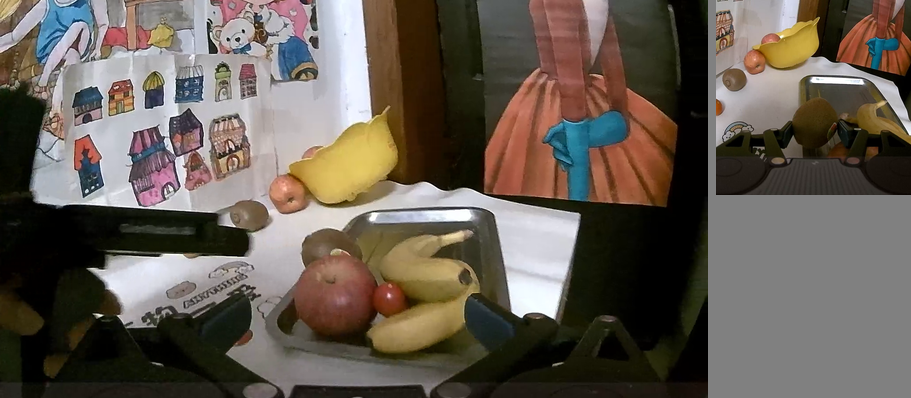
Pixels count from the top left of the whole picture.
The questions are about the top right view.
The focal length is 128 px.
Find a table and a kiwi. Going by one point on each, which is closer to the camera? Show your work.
Table: at (773, 93), depth ≈ 27.7 cm
Kiwi: at (815, 122), depth ≈ 12.8 cm
Depths: 12.8 < 27.7
Closer: kiwi
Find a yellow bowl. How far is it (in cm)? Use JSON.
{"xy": [793, 50], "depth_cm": 31.0}
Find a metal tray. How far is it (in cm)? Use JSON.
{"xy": [849, 83], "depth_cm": 35.2}
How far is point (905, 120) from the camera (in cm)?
25.3
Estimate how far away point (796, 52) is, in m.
0.32
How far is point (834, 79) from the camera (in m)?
0.35
